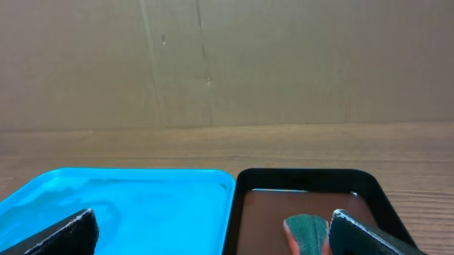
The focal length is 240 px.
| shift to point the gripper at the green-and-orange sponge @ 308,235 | Right 10.8 cm; down 14.7 cm |
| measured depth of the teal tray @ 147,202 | 40.0 cm |
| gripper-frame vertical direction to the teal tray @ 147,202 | Down |
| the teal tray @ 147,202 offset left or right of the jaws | Left 10.8 cm |
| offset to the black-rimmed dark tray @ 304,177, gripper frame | Right 13.7 cm; down 14.1 cm; forward 23.4 cm |
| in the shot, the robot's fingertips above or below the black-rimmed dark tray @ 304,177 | Below |
